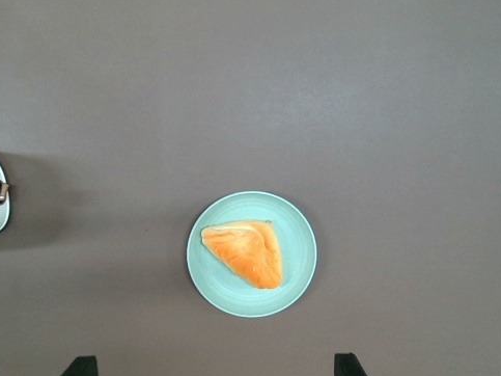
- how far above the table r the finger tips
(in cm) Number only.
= 47.6
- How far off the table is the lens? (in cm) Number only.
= 62.1
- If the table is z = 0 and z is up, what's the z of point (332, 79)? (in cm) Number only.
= 0.0
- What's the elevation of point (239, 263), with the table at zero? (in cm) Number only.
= 4.1
